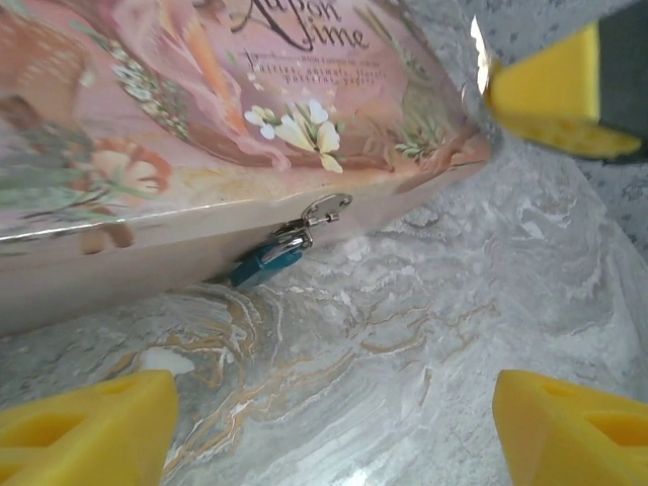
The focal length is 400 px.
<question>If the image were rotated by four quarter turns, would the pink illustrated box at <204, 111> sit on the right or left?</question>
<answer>left</answer>
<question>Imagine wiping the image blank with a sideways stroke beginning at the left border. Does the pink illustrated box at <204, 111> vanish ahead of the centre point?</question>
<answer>yes</answer>
